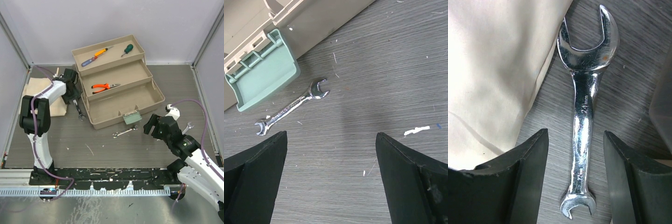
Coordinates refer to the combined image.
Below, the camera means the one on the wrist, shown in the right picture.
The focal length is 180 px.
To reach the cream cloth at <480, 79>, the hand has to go left.
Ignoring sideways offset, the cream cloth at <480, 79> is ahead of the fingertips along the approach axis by 0.8 cm.
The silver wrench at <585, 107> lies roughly 2.6 cm from the fingertips.
